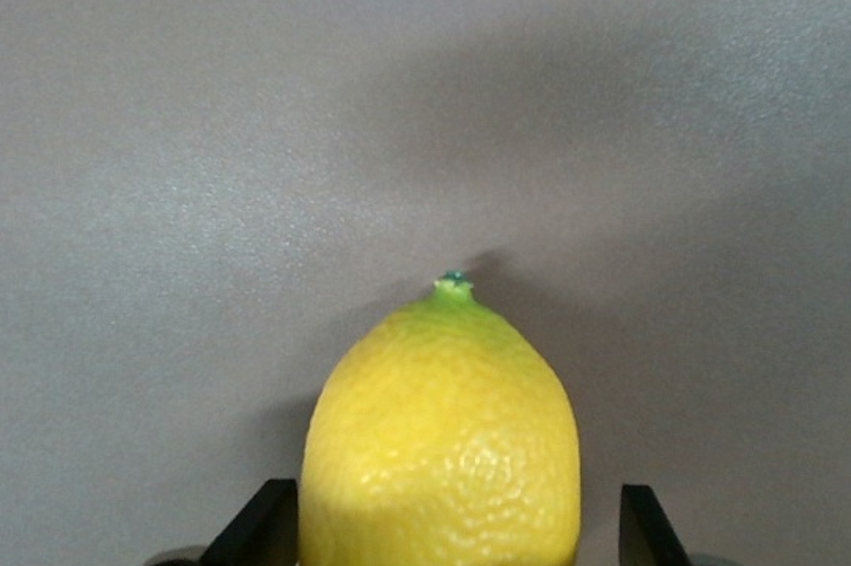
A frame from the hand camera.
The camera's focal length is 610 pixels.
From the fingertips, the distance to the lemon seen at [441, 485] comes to 6 cm.
